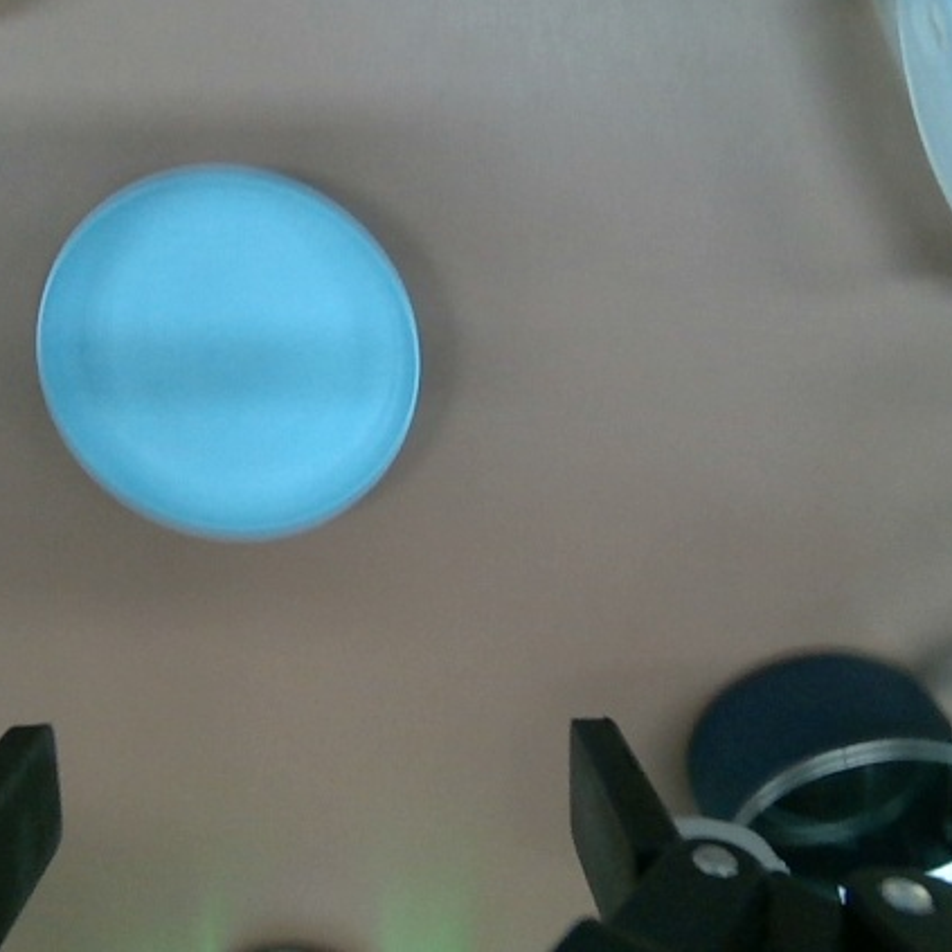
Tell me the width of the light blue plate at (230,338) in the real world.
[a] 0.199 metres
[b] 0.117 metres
[a] 0.199 metres
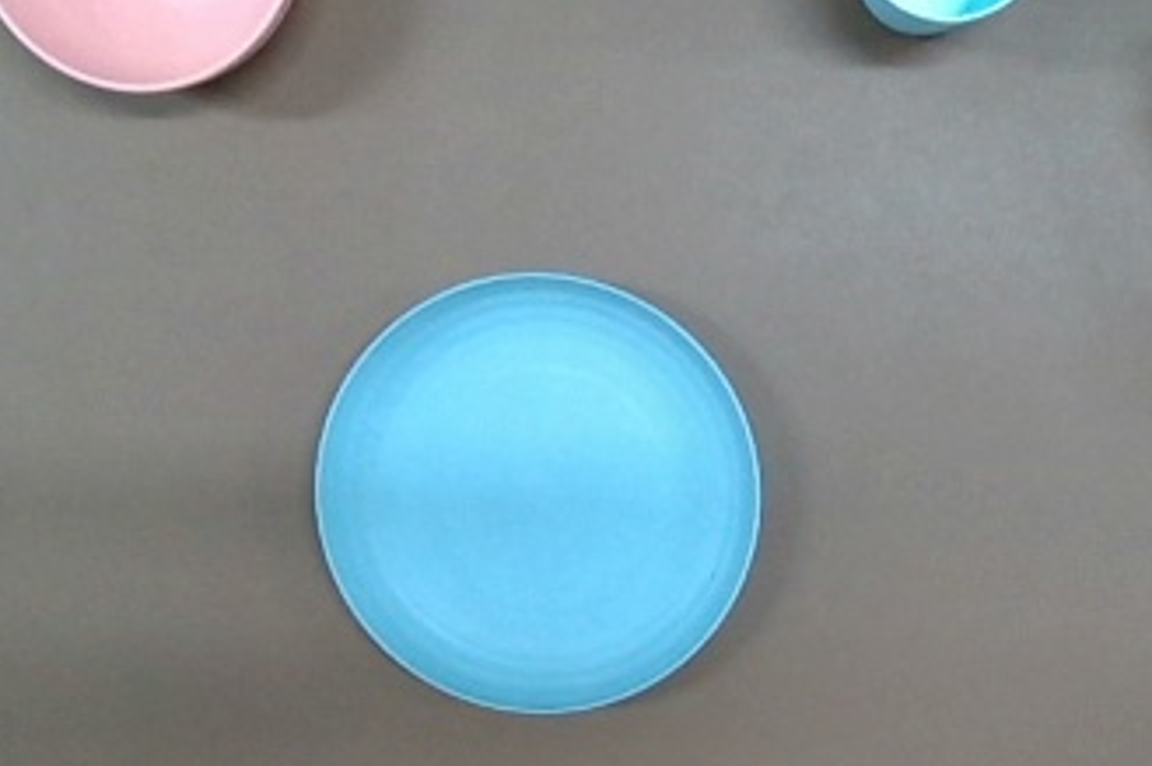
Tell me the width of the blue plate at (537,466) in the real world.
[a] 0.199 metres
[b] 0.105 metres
[a] 0.199 metres
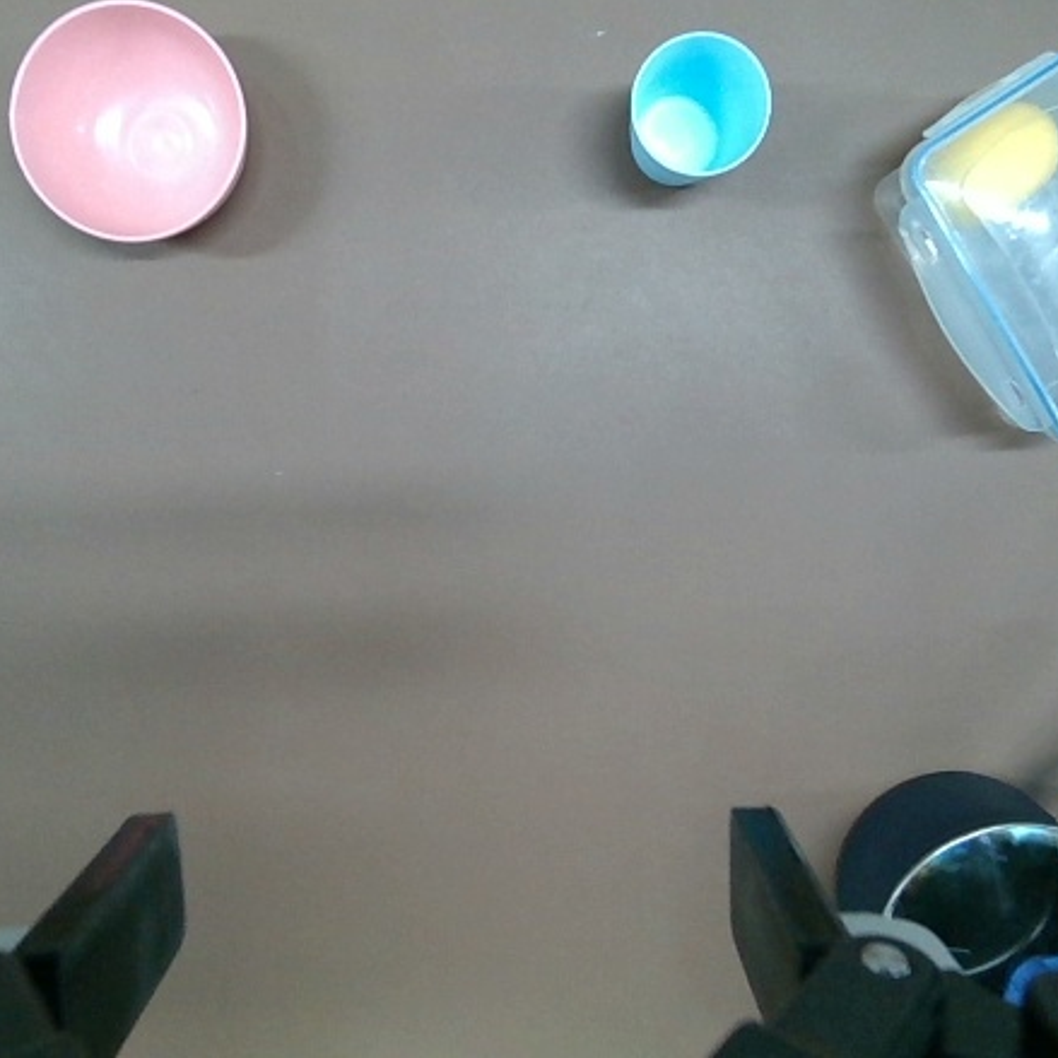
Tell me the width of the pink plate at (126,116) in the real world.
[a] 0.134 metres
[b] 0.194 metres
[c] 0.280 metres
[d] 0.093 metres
[a] 0.134 metres
